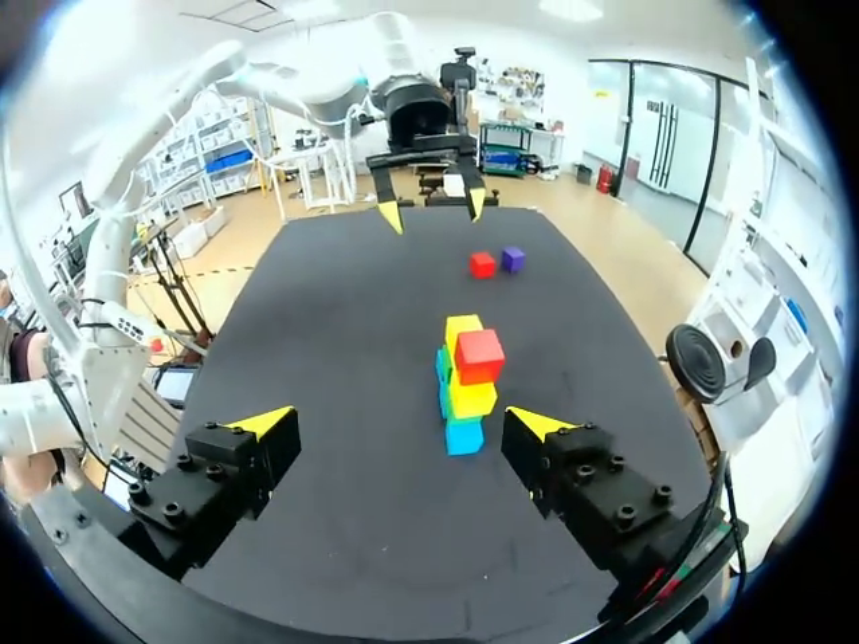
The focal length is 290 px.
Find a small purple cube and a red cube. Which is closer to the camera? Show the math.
Small purple cube: at (512, 258), depth ≈ 45.8 cm
Red cube: at (478, 356), depth ≈ 19.4 cm
Depths: 19.4 < 45.8
Answer: red cube
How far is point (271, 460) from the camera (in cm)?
8.0
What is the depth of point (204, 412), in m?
0.27
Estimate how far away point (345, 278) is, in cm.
46.7
